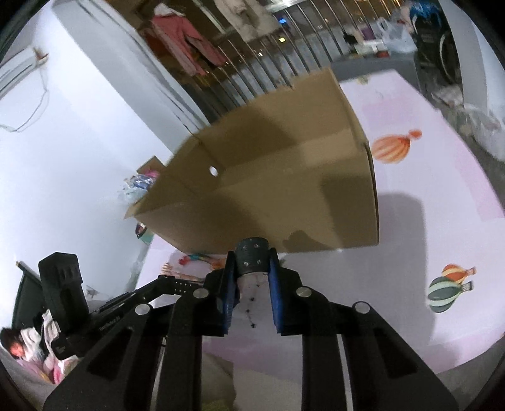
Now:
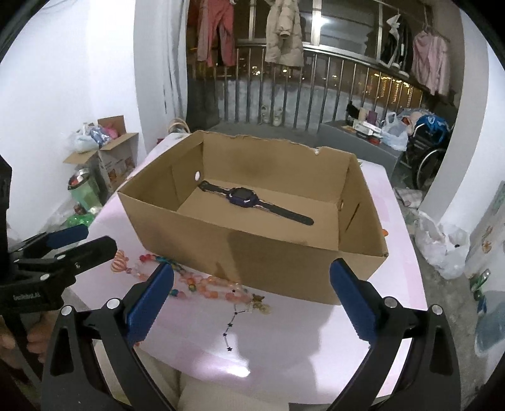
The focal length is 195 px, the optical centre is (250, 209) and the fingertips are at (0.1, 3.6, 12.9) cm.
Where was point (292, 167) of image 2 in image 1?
[285, 114]
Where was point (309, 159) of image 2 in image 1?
[291, 99]
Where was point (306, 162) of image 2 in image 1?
[293, 101]
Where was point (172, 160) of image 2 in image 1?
[177, 170]
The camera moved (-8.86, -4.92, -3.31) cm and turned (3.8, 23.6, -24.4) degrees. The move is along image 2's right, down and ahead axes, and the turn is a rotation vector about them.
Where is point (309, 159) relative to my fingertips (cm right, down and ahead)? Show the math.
Match in image 1: (291, 99)
Lens distortion: too large to triangulate
Estimated depth ≈ 33.1 cm
Right of the camera ≈ 10.6 cm
Down from the camera ≈ -8.9 cm
From the fingertips = (right, down, depth) − fingertips = (10.6, -8.9, 33.1) − (0.1, 3.6, 12.9) = (10.5, -12.5, 20.2) cm
Between the fingers? no
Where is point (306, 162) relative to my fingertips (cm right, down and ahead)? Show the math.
Match in image 1: (293, 101)
Lens distortion: too large to triangulate
Estimated depth ≈ 33.8 cm
Right of the camera ≈ 10.2 cm
Down from the camera ≈ -8.5 cm
From the fingertips = (right, down, depth) − fingertips = (10.2, -8.5, 33.8) − (0.1, 3.6, 12.9) = (10.1, -12.1, 20.9) cm
Between the fingers? no
